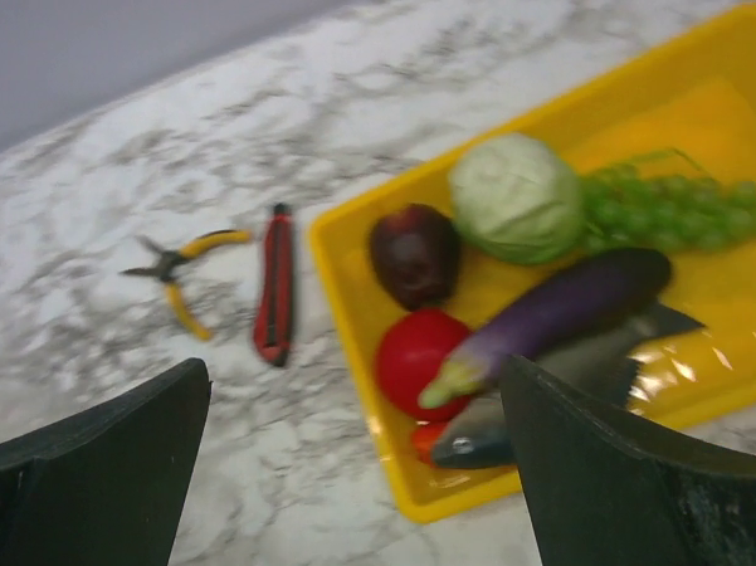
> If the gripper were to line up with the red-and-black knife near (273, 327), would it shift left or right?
Left
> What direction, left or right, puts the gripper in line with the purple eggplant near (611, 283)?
Right
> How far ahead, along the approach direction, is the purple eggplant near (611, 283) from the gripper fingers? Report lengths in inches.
Roughly 5.3 inches
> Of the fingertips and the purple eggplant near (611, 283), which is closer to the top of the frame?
The purple eggplant near (611, 283)
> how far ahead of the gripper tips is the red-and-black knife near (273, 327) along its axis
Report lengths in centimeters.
Roughly 18.9 centimeters
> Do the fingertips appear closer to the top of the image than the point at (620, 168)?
No
